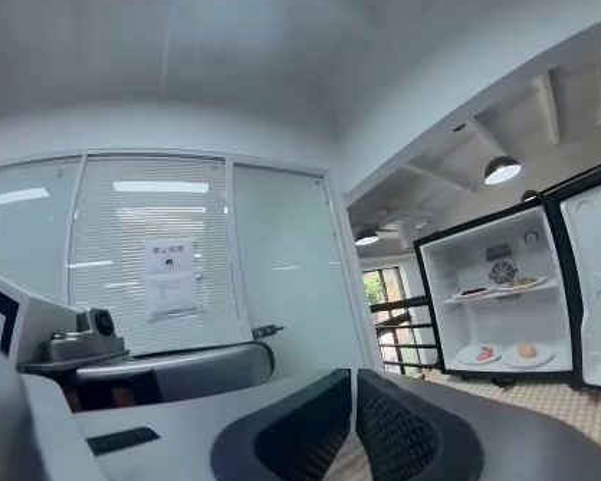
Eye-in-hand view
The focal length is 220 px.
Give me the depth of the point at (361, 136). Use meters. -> Around 1.997 m.
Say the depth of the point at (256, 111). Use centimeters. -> Around 203.4 cm.
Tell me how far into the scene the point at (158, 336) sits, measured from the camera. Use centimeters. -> Around 116.2 cm.
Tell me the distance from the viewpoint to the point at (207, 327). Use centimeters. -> Around 130.1 cm.
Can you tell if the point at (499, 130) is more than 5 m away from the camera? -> No.
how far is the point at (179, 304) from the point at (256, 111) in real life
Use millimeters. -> Around 1805 mm.
